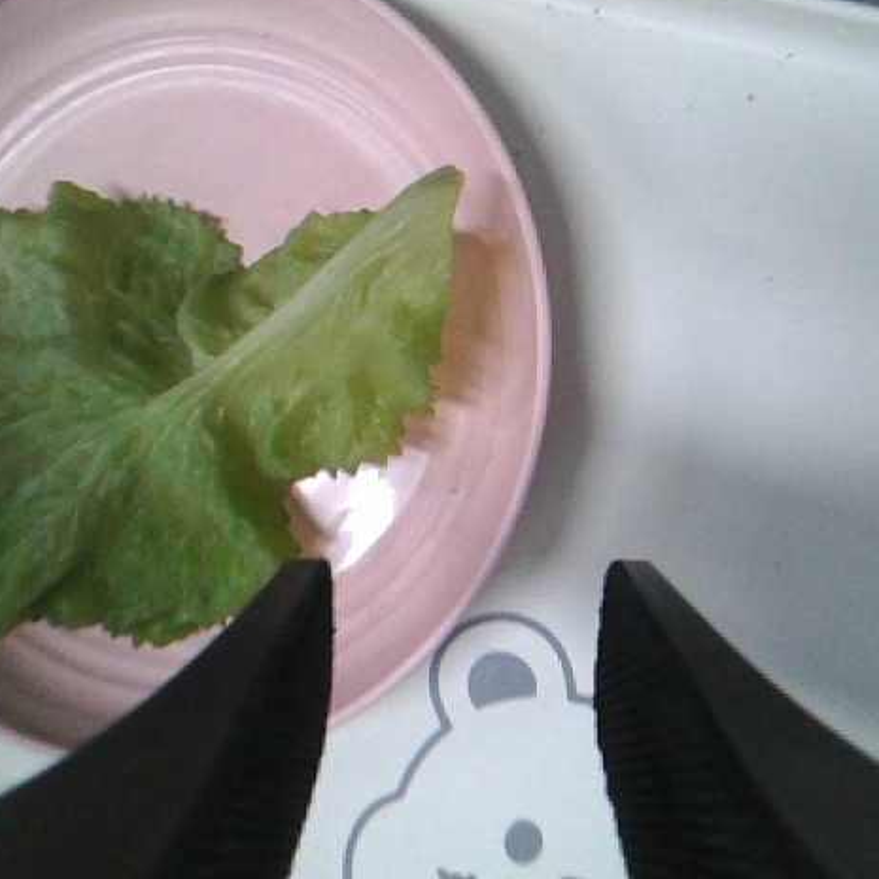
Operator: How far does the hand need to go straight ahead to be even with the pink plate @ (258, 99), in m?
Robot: About 0.158 metres.
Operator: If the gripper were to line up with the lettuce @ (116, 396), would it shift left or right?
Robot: Easy: left.
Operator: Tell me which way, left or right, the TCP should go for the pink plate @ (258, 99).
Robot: Left for the pink plate @ (258, 99).
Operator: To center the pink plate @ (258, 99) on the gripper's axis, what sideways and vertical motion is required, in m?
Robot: Go 0.054 metres to the left and 0.055 metres up.
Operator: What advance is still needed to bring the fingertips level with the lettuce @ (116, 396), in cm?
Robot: 10.9 centimetres or so.
